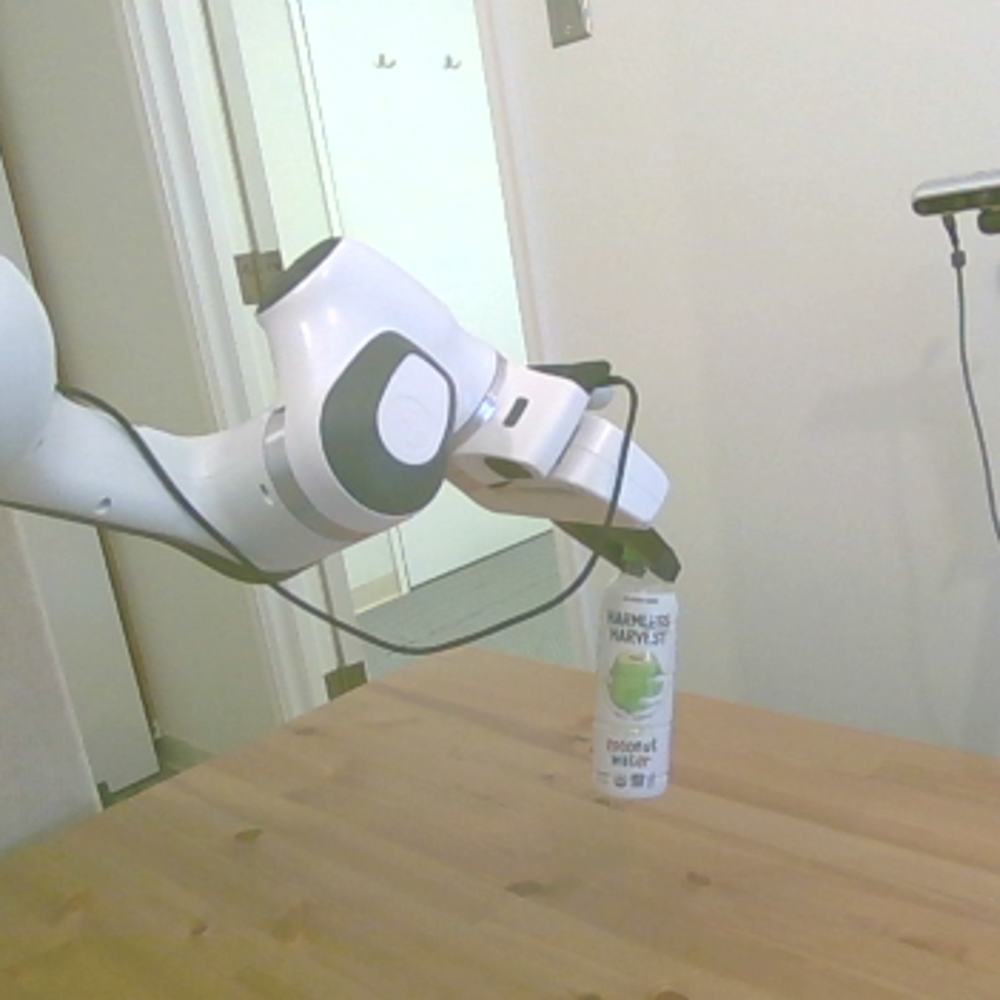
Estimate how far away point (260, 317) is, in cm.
65.4
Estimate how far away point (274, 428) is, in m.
0.628
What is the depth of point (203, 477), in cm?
66.2
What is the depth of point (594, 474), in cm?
69.6
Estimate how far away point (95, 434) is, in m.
0.610
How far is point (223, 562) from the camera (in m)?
0.678
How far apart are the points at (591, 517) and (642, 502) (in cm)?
5.6
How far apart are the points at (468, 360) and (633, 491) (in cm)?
13.1
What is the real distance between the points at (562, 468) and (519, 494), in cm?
10.4
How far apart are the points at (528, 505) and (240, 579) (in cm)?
20.8
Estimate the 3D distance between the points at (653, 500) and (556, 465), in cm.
6.8
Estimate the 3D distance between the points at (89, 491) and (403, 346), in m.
0.184
